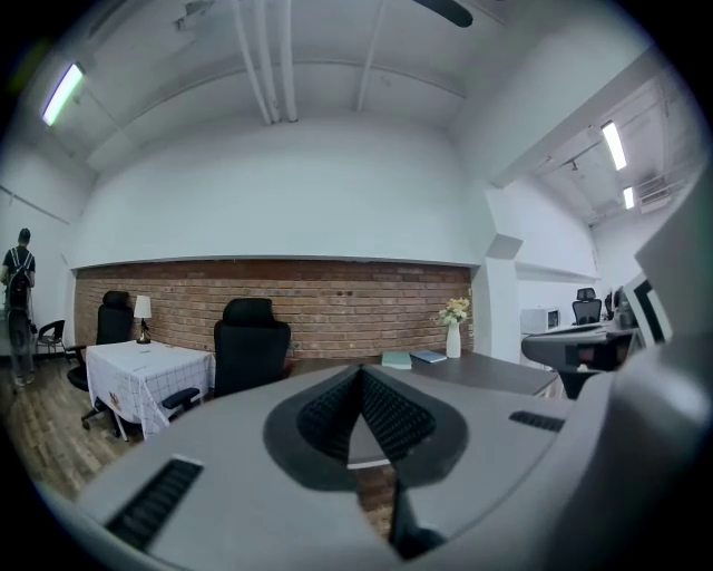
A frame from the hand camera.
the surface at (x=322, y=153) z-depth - 1.102 metres
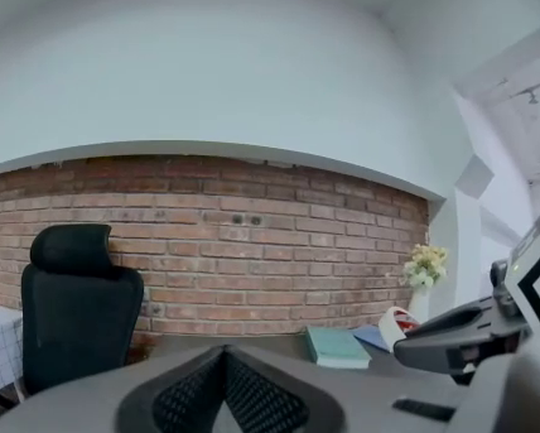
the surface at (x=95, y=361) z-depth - 0.301 metres
